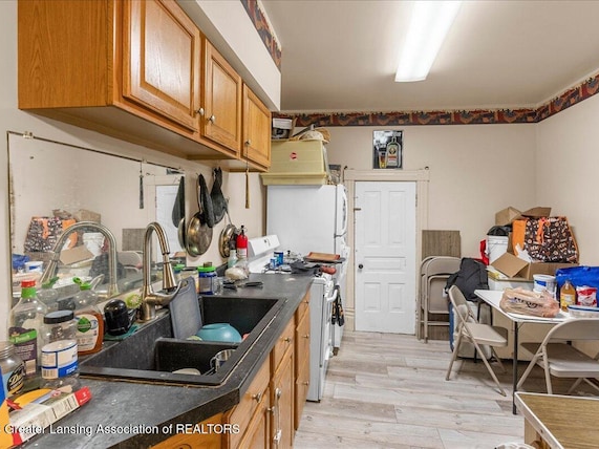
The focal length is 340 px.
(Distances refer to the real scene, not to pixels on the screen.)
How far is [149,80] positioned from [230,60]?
2.36 ft

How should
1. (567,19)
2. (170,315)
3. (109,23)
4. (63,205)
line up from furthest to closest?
(567,19) → (170,315) → (63,205) → (109,23)

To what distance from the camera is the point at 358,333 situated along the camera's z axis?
12.8 ft

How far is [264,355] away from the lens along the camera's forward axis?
3.60 feet

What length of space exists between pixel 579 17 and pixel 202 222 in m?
2.66

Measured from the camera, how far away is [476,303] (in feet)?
10.6

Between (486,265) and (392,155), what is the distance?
5.15 feet

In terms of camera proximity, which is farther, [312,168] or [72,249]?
[312,168]

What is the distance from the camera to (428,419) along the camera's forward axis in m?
2.25

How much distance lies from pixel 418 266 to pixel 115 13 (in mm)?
3686

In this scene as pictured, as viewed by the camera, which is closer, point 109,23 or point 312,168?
point 109,23

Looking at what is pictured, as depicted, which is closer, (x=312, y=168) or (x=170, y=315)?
(x=170, y=315)

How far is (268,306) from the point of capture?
1.75 meters

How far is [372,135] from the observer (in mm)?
3973

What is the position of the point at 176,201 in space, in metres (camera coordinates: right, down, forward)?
(-0.65, -0.12, 1.80)

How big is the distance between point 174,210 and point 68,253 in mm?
708

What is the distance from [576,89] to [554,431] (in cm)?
338

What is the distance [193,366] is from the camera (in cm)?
127

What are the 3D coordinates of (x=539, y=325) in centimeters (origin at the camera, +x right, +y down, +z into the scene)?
(220, 93, 306)

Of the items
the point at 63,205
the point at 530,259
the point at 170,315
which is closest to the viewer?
the point at 63,205

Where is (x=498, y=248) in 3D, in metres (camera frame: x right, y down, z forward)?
(2.02, 0.24, 3.39)

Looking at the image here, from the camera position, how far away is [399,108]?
12.7 ft

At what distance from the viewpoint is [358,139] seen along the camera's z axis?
400 centimetres
